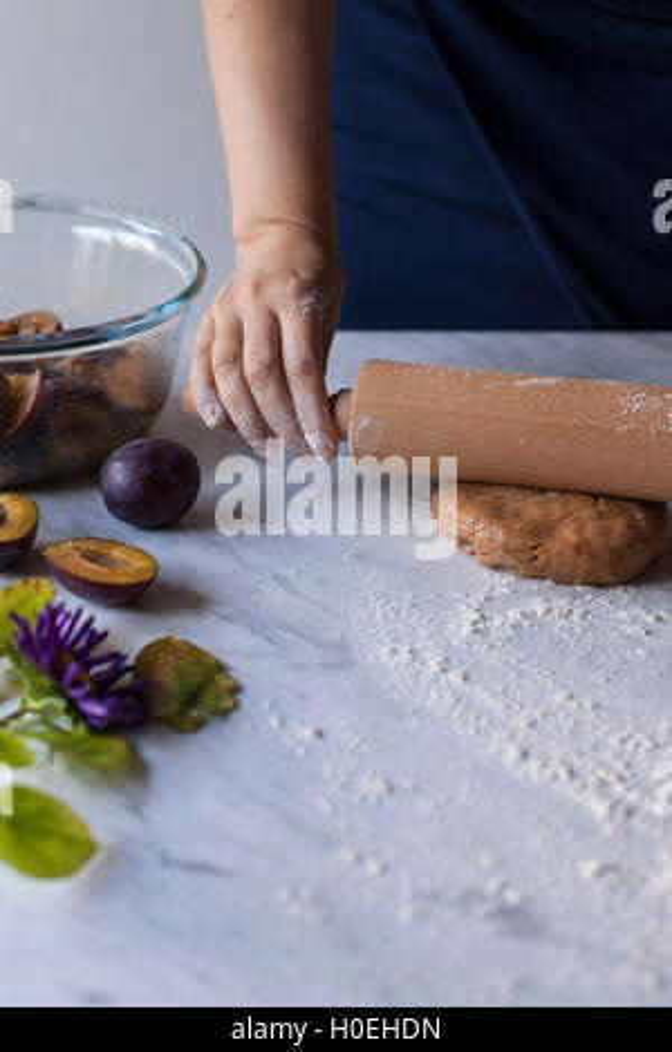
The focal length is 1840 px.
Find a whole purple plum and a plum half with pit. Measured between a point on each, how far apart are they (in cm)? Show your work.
Whole purple plum: pixel (151, 482), depth ≈ 88.9 cm
Plum half with pit: pixel (101, 569), depth ≈ 84.1 cm
Gap in the image plane ≈ 4.5 cm
Depth gap = 88.9 − 84.1 = 4.8 cm
Straight-line distance = √(gap in the image plane² + depth gap²) = √(4.5² + 4.8²) = 6.6 cm
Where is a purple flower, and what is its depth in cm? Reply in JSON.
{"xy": [81, 665], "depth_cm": 76.3}
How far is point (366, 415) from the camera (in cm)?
90.8
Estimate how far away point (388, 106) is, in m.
1.14
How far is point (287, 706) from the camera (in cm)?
79.1
